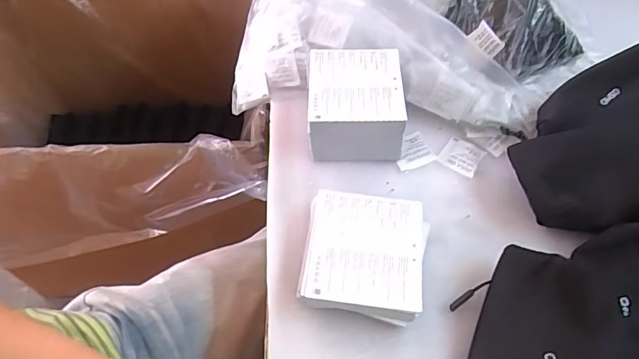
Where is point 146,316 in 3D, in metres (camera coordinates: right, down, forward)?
(-0.158, 0.125, 0.423)

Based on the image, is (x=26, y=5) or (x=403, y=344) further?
(x=26, y=5)

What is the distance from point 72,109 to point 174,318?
1041 millimetres

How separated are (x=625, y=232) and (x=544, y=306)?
0.111 metres

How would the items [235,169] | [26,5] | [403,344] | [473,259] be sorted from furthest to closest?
[26,5], [235,169], [473,259], [403,344]

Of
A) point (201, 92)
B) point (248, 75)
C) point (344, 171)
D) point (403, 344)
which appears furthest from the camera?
point (201, 92)

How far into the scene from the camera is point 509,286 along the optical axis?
1.200ft

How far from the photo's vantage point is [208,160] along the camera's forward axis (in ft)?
2.285

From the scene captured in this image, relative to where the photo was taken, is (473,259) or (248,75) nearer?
(473,259)

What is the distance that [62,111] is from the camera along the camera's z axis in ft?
4.106

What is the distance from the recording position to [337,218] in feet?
1.314

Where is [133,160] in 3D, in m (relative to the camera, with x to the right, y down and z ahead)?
(-0.279, -0.028, 0.693)

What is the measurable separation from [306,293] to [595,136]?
0.959 ft

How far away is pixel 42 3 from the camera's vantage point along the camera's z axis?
103.3cm

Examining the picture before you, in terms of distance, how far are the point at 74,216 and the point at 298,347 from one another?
565mm

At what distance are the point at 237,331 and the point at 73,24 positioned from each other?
951mm

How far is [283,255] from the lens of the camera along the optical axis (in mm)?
407

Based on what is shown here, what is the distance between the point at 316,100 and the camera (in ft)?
1.439

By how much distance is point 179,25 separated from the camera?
1.096 meters

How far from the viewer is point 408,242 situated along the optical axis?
0.383 m

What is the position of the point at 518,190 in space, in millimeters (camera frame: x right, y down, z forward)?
(194, 11, 452)

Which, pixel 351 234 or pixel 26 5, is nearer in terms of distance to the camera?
pixel 351 234

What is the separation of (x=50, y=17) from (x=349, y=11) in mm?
886
